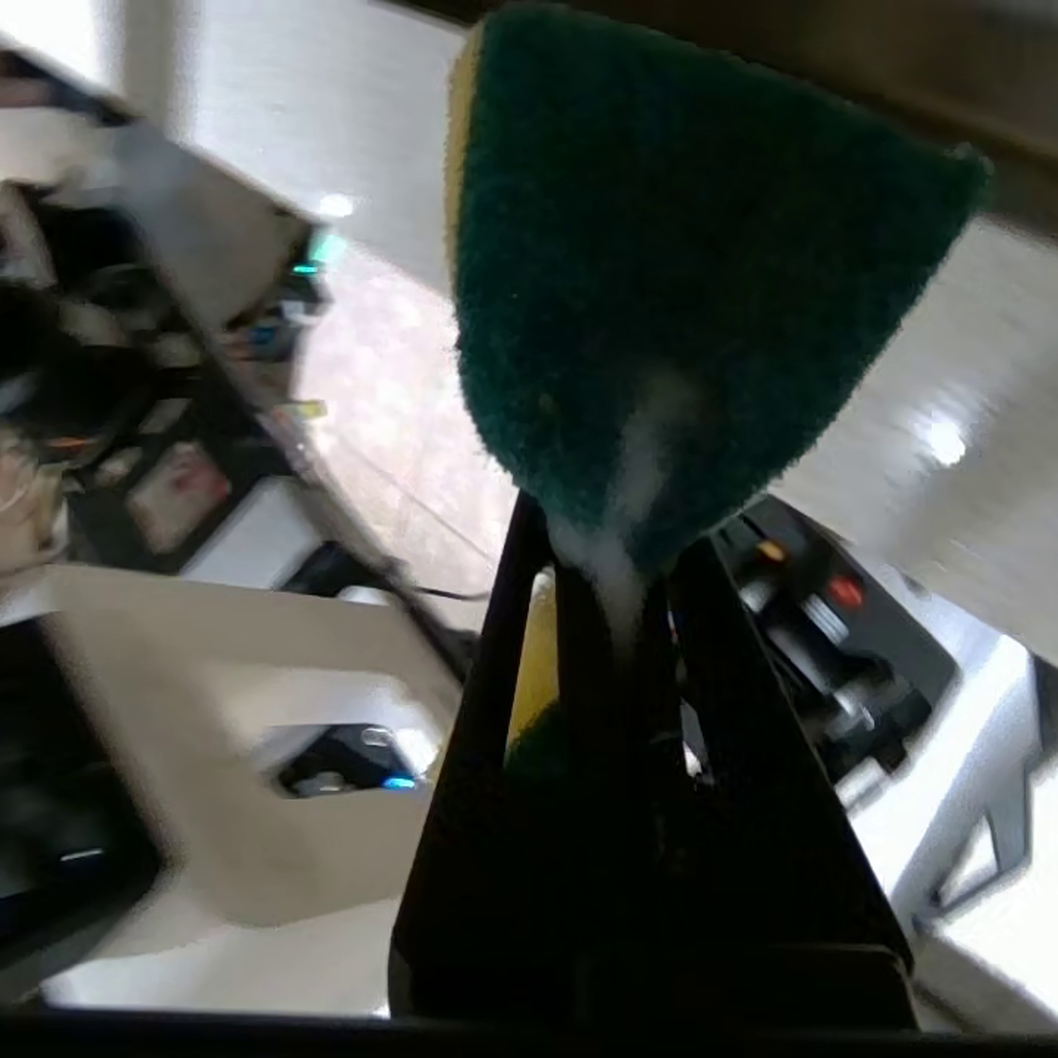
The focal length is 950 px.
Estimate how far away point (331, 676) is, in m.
0.415
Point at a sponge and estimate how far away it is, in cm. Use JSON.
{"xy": [707, 225], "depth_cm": 8.8}
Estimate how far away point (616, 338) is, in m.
0.090
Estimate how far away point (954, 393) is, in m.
0.267
